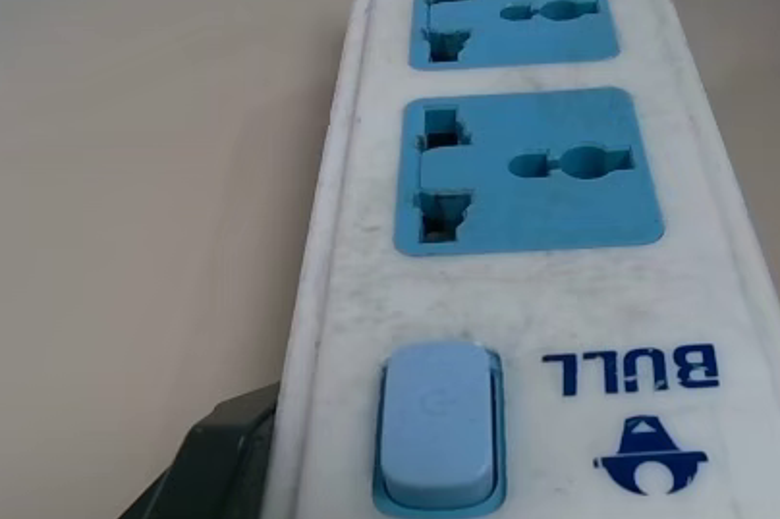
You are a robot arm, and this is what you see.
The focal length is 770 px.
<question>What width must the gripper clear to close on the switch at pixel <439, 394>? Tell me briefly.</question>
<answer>It's about 11 millimetres across.</answer>
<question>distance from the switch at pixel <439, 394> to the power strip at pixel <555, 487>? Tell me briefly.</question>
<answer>My estimate is 14 millimetres.</answer>
